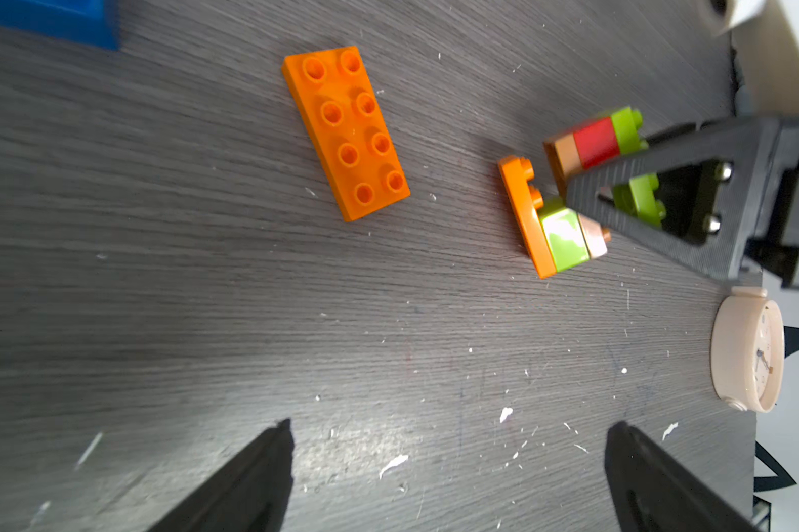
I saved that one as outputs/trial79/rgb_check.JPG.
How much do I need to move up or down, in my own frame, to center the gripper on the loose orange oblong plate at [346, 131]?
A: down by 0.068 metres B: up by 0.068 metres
B

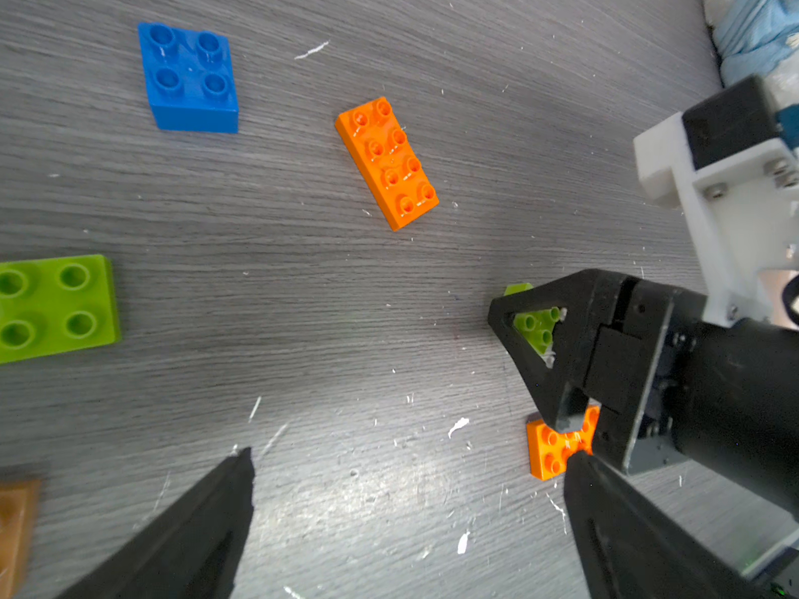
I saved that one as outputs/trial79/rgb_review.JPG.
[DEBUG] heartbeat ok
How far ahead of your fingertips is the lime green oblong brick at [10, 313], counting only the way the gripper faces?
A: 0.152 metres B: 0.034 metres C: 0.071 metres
B

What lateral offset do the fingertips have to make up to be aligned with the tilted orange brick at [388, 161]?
left by 0.008 metres

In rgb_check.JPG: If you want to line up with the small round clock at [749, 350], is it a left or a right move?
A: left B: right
B

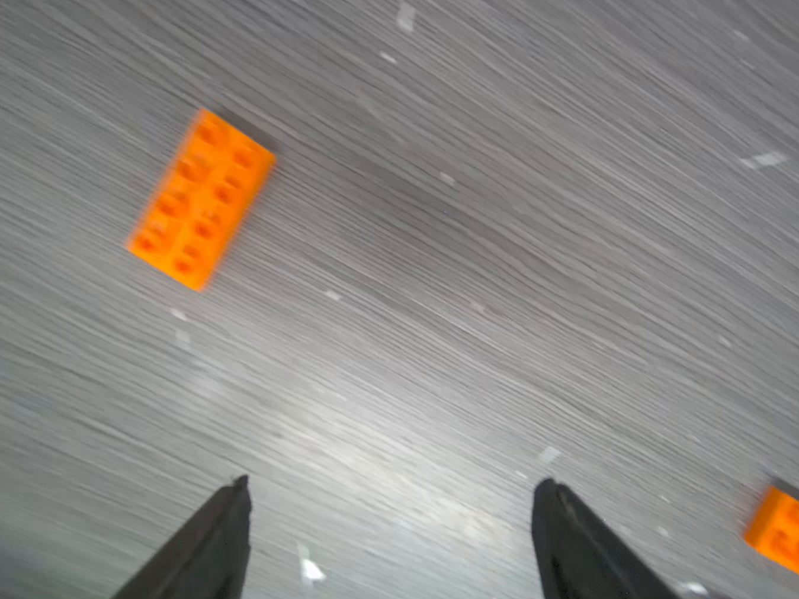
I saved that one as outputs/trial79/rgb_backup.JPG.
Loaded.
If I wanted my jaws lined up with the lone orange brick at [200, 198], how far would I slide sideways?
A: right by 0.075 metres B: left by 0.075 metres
B

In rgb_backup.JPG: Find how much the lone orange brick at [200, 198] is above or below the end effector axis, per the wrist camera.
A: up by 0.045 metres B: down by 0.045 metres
A

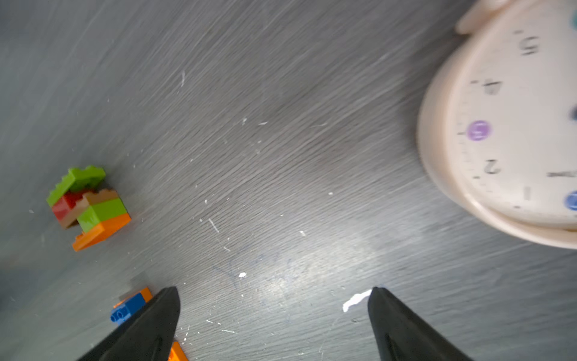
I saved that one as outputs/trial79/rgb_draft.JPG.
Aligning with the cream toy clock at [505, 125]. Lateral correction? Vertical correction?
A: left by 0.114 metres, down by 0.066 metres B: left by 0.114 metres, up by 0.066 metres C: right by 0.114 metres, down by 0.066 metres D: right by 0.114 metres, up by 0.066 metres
D

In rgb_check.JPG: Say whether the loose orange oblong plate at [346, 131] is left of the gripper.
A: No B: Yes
B

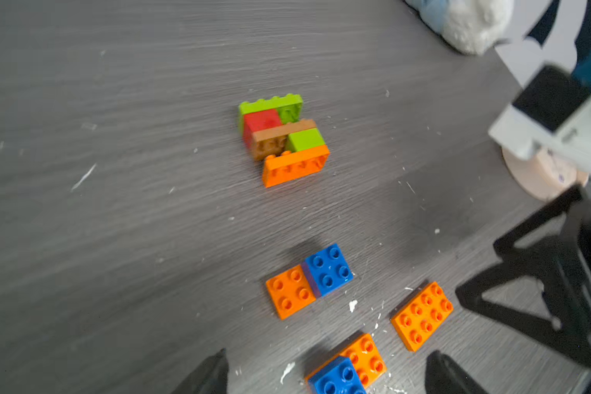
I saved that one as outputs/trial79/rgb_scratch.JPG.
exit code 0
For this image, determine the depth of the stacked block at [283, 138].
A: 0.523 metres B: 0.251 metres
B

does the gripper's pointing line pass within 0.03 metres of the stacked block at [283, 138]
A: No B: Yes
A

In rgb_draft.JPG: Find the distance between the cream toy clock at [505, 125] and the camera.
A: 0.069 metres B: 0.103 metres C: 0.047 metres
B

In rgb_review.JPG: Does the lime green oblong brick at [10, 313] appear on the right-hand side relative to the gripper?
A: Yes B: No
B

